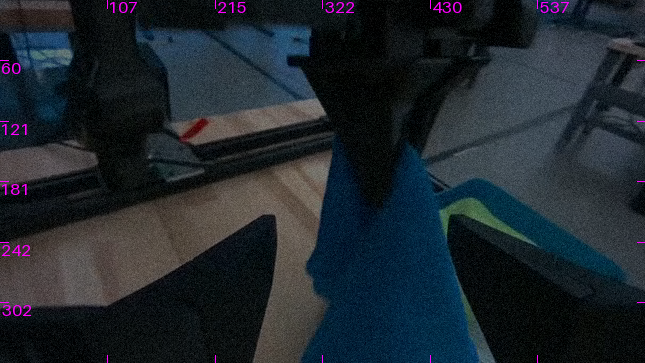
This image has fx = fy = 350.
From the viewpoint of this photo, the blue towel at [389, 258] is 15.3 cm away.
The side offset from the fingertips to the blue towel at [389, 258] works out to 1.1 cm right.
